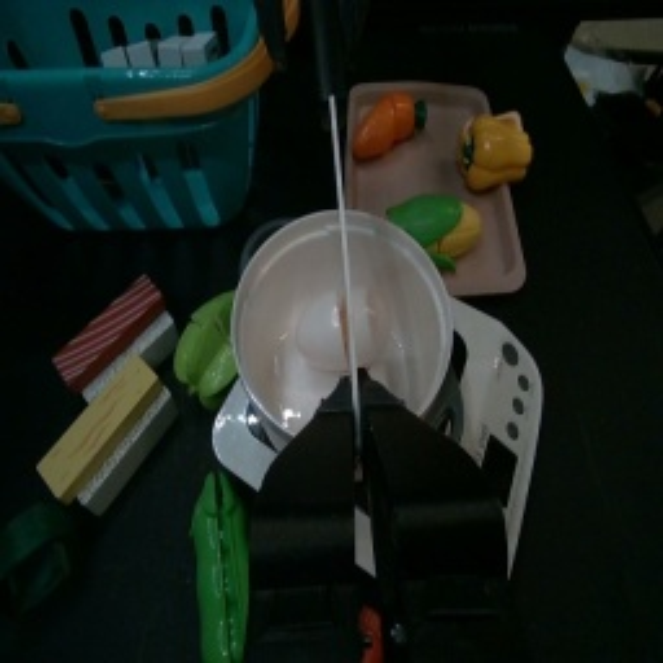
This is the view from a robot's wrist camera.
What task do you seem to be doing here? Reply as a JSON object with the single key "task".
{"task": "using a held utensil at a pot in a toy cooking scene"}

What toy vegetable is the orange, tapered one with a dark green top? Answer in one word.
Carrot

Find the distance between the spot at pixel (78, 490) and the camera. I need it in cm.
roughly 24.5cm

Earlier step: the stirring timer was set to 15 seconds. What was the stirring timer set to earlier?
The stirring timer was set to 15 seconds.

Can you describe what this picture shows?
A black gripper holds a thin metal utensil over a pale round container with a white object inside, surrounded by colourful toy food, a tray and a teal basket on a dark surface.

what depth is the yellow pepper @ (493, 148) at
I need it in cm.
roughly 34.3cm

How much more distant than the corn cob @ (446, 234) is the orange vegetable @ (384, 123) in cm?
roughly 5.7cm

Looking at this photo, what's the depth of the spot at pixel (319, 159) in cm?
roughly 39.9cm

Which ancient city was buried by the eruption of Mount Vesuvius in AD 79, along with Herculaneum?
Pompeii

